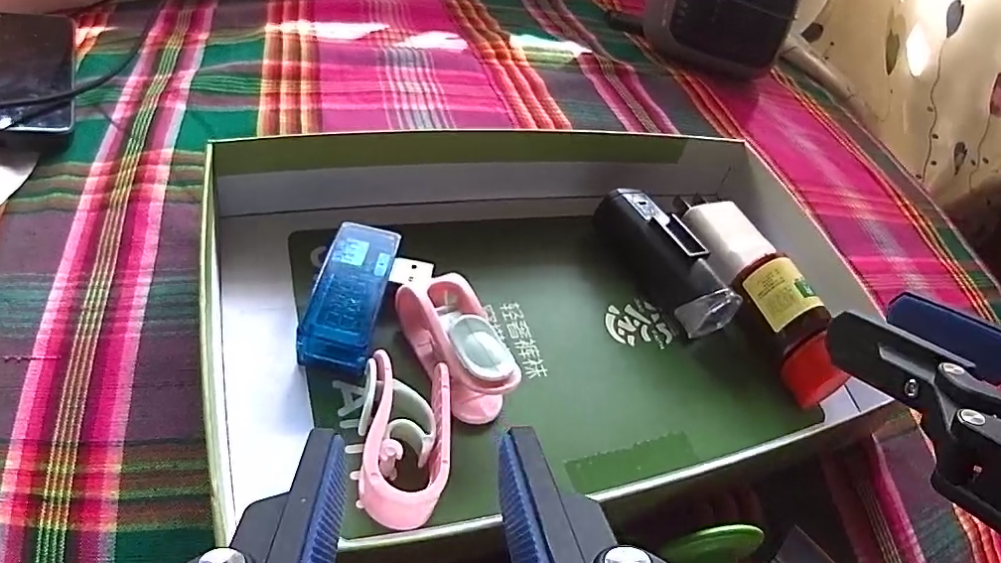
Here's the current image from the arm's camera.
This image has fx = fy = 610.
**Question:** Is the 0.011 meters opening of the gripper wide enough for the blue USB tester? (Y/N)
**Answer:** N.

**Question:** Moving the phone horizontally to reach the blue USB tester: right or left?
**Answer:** Right.

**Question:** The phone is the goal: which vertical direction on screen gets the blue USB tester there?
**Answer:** Up.

